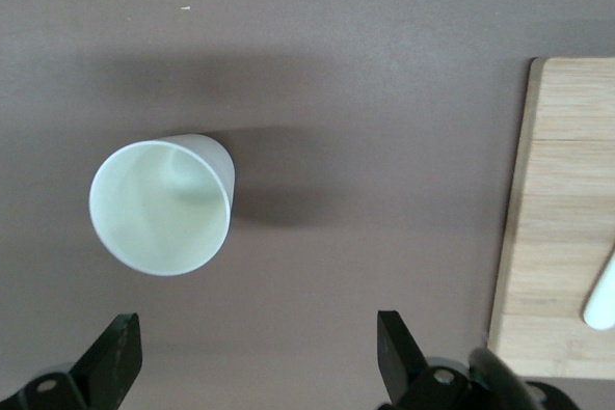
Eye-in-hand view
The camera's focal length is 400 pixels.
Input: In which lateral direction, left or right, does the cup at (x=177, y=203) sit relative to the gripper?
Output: Left.
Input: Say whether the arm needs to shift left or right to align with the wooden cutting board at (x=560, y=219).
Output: Right.
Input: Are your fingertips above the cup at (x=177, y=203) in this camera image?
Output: No.
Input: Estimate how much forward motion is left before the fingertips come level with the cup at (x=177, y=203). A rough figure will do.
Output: Roughly 12 centimetres.
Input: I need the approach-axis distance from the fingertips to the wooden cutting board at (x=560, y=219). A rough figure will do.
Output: Roughly 11 centimetres.
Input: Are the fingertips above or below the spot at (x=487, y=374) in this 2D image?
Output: Above.
